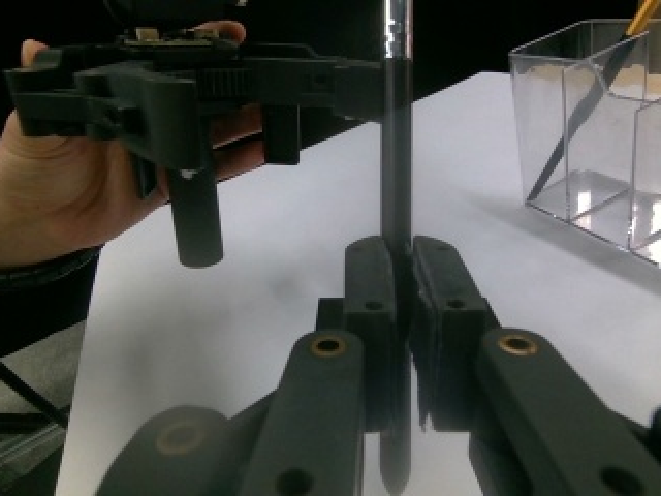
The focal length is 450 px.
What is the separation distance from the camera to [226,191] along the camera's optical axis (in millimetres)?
486

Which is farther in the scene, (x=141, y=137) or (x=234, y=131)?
(x=234, y=131)

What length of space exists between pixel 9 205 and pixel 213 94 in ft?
0.38

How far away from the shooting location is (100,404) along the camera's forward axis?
26.5cm

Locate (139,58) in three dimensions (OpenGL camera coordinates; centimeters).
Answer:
(-7.6, 7.5, -18.3)

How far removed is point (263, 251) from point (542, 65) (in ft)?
0.74

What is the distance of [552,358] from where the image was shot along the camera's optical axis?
0.06 metres

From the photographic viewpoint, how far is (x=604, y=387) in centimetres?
17.3

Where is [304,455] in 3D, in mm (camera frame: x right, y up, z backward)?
(-3, -22, -48)

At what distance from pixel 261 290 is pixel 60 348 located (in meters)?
1.79

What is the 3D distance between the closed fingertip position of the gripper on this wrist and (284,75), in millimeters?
116

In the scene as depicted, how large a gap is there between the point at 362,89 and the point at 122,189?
0.14 meters

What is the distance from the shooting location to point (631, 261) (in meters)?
0.22

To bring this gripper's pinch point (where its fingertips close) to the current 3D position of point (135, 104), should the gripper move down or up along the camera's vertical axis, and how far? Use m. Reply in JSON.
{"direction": "up", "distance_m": 0.043}

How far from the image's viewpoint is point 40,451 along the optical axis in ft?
4.32

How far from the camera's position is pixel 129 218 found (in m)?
0.25

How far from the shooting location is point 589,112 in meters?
0.21

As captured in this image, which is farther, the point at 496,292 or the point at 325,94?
the point at 496,292

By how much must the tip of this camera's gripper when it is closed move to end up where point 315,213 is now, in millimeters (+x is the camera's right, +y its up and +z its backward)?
(-28, 35, -265)

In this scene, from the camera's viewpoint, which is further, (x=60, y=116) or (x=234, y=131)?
(x=234, y=131)

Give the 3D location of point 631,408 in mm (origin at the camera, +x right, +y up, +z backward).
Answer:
(115, -61, -163)

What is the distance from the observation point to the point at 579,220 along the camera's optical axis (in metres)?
0.25

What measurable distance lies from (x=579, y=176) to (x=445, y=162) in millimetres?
157

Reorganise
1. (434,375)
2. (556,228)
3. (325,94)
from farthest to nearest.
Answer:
(556,228), (325,94), (434,375)

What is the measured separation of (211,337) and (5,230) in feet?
0.39

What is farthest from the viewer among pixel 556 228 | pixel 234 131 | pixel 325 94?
pixel 556 228

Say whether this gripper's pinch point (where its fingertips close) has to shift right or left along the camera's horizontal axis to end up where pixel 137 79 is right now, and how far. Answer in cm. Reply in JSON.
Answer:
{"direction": "left", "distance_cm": 6.3}
